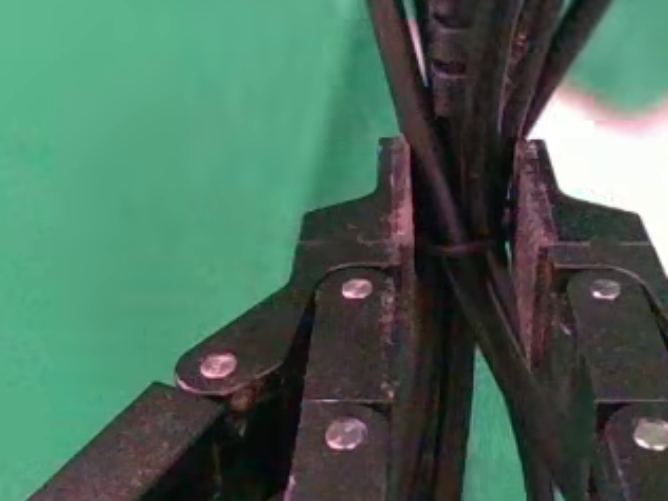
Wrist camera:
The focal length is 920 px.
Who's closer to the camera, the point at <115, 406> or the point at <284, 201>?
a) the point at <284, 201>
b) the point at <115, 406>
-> a
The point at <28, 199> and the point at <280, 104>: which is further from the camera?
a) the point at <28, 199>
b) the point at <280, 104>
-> a
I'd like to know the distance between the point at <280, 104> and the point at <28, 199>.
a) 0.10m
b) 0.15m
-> a
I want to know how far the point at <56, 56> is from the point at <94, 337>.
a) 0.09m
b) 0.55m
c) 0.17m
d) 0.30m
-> a
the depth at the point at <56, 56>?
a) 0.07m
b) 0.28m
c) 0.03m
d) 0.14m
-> b
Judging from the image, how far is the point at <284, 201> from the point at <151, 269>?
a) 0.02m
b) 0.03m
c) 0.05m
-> c
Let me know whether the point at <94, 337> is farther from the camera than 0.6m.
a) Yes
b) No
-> b
